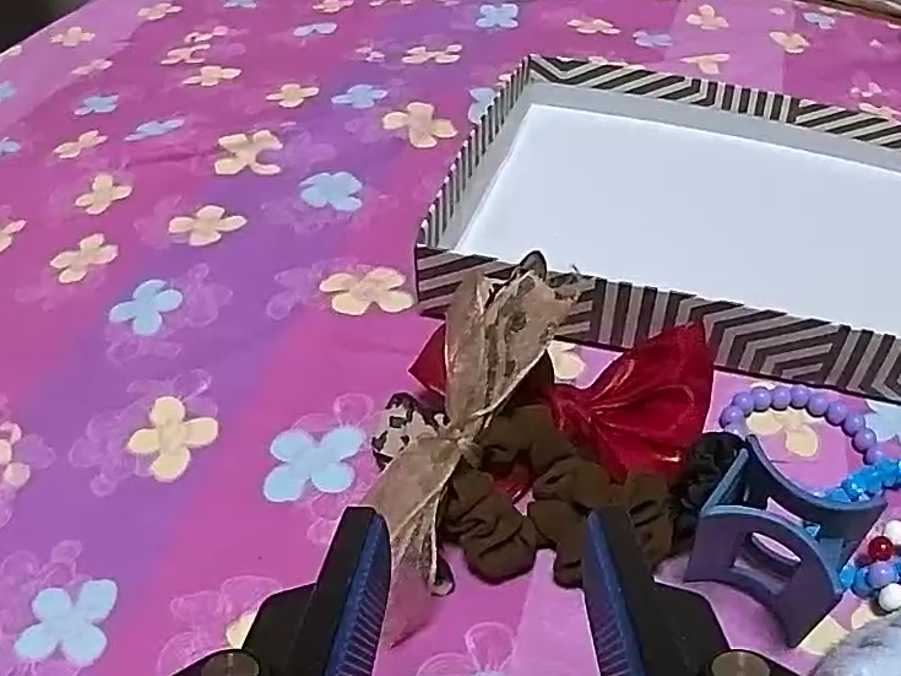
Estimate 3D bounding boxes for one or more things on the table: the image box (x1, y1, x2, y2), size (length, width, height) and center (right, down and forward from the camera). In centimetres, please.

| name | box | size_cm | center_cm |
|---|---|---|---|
| blue hair claw clip | [683, 439, 886, 647] | [4.7, 3.3, 6.2] | [9.8, 6.6, 21.1] |

